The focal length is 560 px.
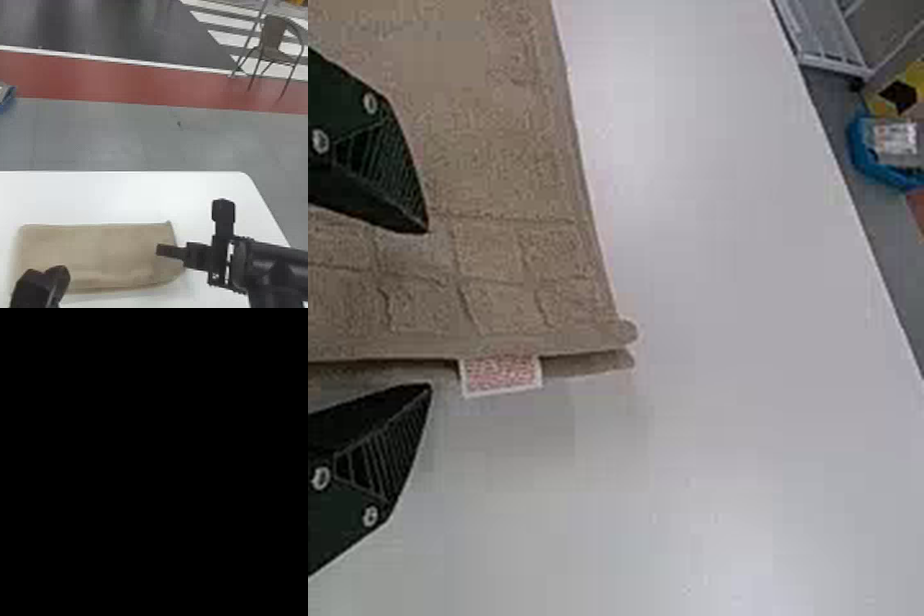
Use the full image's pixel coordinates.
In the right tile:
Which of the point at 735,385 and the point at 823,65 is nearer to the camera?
the point at 735,385

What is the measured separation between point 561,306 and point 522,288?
1.7 cm

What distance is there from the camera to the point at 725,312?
284mm

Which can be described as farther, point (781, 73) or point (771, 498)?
point (781, 73)

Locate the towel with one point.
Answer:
[332,271]

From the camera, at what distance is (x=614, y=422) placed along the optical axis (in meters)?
0.233

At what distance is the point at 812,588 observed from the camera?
24.5 centimetres

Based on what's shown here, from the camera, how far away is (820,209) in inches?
13.95

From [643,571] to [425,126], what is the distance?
0.652 feet

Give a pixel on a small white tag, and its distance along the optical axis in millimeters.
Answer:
(498, 373), 203 millimeters

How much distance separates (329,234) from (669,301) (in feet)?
0.484

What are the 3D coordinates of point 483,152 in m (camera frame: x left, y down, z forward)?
(0.056, -0.066, 0.238)

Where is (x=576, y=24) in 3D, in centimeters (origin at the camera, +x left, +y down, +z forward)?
(2.3, -16.2, 31.7)

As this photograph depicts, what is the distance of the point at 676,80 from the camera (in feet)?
1.107

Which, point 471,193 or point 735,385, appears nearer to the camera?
point 471,193

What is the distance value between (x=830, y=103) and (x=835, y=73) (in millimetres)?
199

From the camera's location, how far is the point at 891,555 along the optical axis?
10.73 inches

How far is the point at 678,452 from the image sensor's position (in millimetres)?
241

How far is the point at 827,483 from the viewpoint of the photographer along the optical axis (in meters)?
0.272
